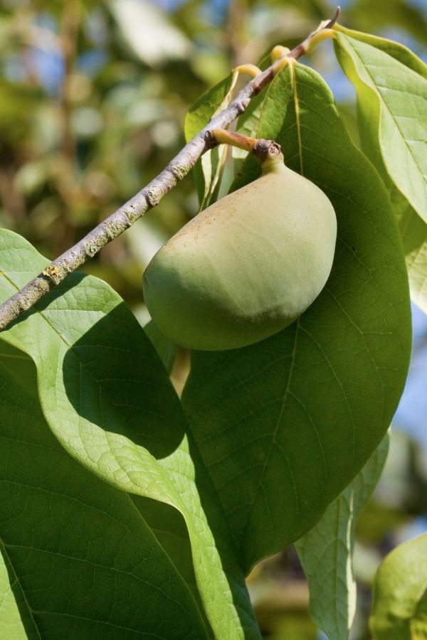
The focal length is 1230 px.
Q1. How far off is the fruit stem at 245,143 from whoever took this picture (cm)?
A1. Around 49.4 cm.

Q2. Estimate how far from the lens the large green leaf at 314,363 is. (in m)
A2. Approximately 0.512 m.

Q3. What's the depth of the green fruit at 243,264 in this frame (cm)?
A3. The green fruit at 243,264 sits about 45.4 cm away.

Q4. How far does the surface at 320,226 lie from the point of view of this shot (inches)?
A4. The surface at 320,226 sits about 18.6 in away.

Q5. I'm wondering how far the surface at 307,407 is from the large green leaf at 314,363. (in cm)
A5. Best guess: 1.9 cm.

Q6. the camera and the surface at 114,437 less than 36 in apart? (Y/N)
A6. Y

